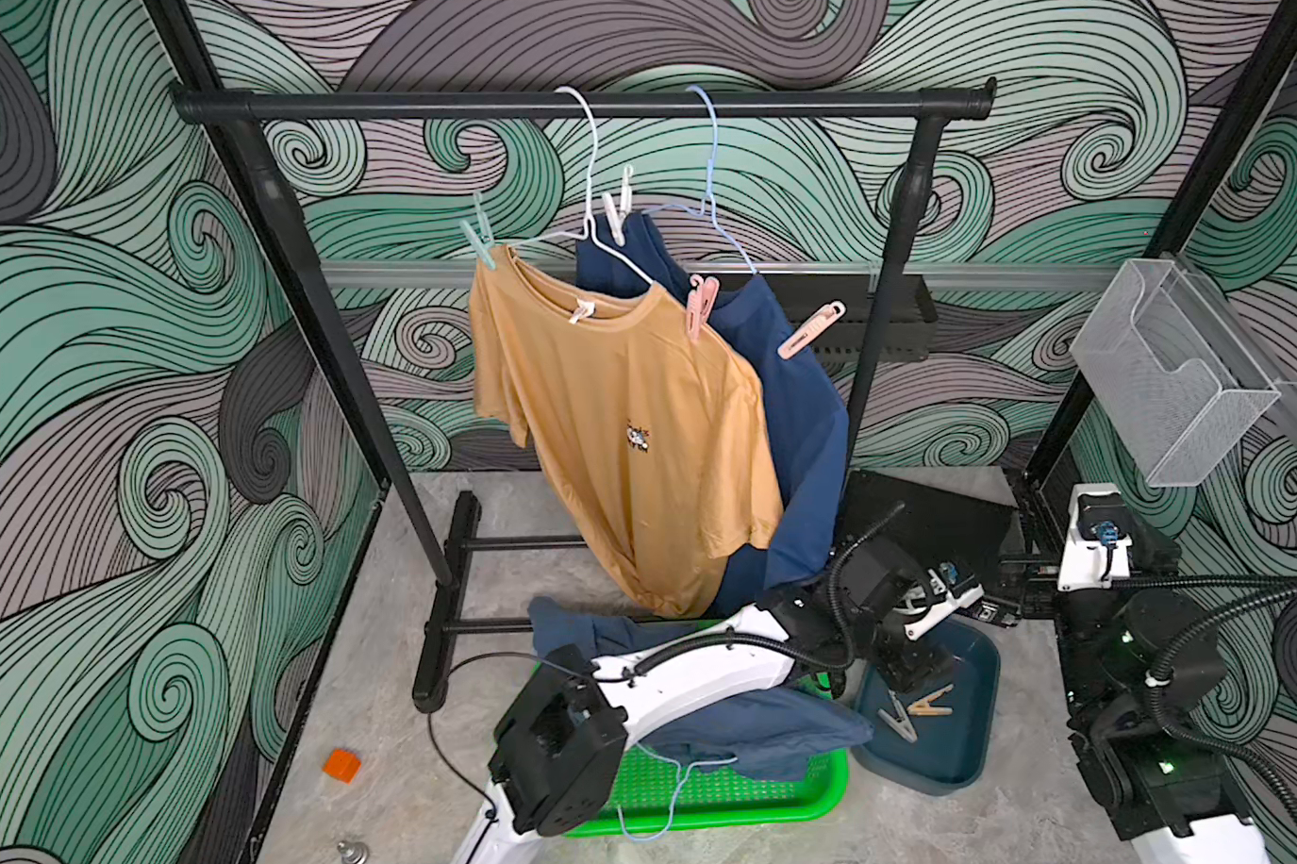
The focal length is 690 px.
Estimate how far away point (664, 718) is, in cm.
55.1
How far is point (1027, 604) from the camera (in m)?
0.620
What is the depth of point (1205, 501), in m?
0.887
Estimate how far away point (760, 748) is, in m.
0.797
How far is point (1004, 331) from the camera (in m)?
1.064
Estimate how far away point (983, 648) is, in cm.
91.9
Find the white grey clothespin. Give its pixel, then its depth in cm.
(901, 721), 91.8 cm
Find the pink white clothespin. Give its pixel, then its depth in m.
(802, 336), 0.597 m
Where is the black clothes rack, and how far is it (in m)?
(443, 626), 0.988 m
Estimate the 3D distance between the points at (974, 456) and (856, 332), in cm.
63.9
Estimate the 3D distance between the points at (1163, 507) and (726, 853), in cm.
76.4
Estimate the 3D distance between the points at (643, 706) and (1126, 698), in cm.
35.2
